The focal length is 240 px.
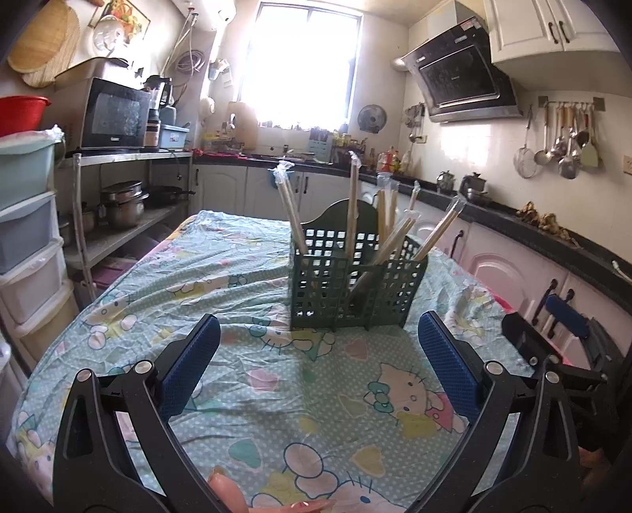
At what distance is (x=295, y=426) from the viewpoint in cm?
17.1

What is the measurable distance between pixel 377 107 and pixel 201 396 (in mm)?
2551

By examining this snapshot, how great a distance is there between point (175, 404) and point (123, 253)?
132.3 cm

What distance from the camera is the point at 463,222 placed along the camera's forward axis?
28.01 inches

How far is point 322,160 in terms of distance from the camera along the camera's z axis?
2.18 meters

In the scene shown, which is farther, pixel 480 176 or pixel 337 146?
pixel 337 146

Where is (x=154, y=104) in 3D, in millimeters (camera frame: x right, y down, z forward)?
(-847, -775, 895)

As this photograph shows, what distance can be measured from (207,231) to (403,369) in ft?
1.81

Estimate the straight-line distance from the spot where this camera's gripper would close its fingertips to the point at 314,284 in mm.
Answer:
155

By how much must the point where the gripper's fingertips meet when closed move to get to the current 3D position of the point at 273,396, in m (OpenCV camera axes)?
(-0.040, 0.103, 0.069)

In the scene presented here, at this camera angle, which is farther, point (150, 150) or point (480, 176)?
point (480, 176)

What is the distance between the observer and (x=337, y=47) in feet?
6.21

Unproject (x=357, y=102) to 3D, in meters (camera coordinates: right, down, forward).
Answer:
(0.411, -1.468, 2.058)

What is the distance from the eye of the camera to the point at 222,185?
1654 millimetres

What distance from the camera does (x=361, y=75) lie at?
1.97 m

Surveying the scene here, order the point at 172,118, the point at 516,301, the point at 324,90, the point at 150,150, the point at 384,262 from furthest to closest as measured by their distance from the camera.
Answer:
the point at 324,90 → the point at 172,118 → the point at 150,150 → the point at 516,301 → the point at 384,262

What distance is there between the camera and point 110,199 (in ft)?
2.57

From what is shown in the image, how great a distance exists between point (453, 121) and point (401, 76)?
108.5 centimetres

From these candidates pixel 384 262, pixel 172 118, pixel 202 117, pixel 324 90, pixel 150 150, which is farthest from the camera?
pixel 324 90

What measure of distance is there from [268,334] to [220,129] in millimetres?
2219

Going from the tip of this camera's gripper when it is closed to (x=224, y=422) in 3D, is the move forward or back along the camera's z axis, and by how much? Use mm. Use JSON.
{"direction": "forward", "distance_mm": 31}

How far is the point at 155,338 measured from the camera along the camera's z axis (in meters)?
0.23

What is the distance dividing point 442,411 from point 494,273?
547 mm

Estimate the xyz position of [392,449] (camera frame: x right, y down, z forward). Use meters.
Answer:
(0.067, 0.173, 0.152)

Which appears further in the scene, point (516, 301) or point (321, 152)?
point (321, 152)

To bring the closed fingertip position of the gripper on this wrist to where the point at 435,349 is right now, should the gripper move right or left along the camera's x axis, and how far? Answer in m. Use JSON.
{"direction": "right", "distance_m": 0.053}

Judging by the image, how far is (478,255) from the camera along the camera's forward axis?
2.089 feet
